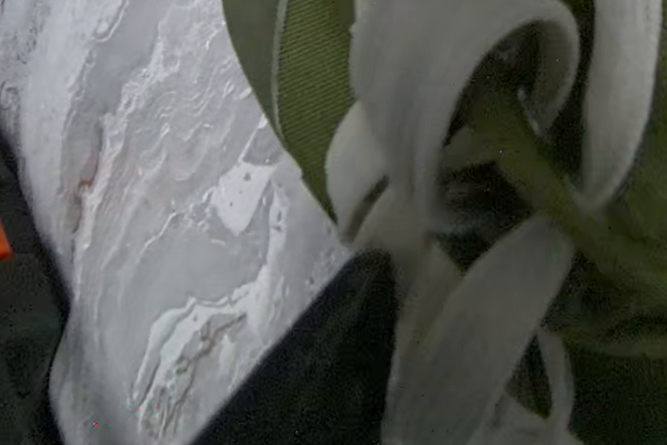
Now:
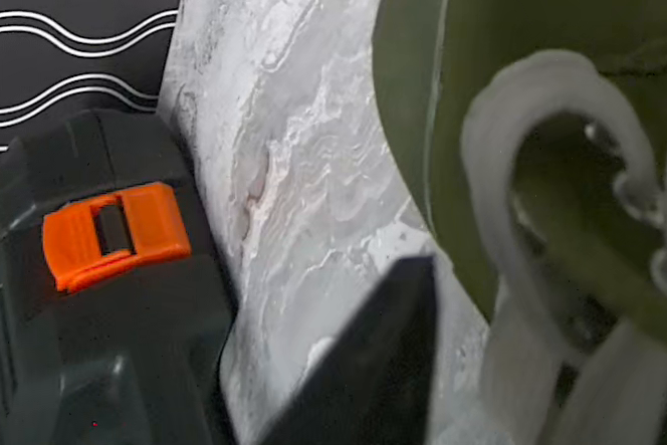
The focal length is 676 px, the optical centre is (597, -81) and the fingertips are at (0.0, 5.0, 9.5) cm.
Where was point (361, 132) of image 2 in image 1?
[201, 79]
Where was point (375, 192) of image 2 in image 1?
[217, 139]
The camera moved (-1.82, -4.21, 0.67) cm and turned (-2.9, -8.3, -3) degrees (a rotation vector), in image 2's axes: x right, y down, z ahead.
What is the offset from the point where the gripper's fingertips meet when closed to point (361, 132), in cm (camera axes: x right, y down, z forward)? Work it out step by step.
In image 1: (201, 79)
Lens distortion: small
With the camera's turn undone = (201, 79) rotated by (2.9, 8.3, 3) degrees = (320, 17)
Shift in y = 17 - 132 = -115 px
Pixels from centre = 17 - (-81) = 98 px
Depth = (focal length × move down - pixels from centre × move ahead) / shift = (676 × (-4.21) - 98 × 0.67) / (-115) = (-2845.96 - 65.66) / (-115) = -2911.62 / (-115) = 25.3 cm
Right of the camera ≈ -8.9 cm
Down from the camera ≈ 7.5 cm
From the fingertips = (right, down, depth) - fingertips = (-8.9, 7.5, 25.3) - (0.0, 5.0, 9.5) = (-8.9, 2.5, 15.8) cm
Between the fingers? no
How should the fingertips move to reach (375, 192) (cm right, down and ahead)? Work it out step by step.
In image 1: (217, 139)
Lens distortion: small
With the camera's turn undone = (217, 139) rotated by (2.9, 8.3, 3) degrees = (332, 72)
Shift in y = 72 - 192 = -120 px
Pixels from centre = 72 - (-81) = 153 px
Depth = (focal length × move down - pixels from centre × move ahead) / shift = (676 × (-4.21) - 153 × 0.67) / (-120) = (-2845.96 - 102.51) / (-120) = -2948.47 / (-120) = 24.6 cm
Right of the camera ≈ -8.1 cm
Down from the camera ≈ 9.3 cm
From the fingertips = (right, down, depth) - fingertips = (-8.1, 9.3, 24.6) - (0.0, 5.0, 9.5) = (-8.1, 4.3, 15.1) cm
Between the fingers? no
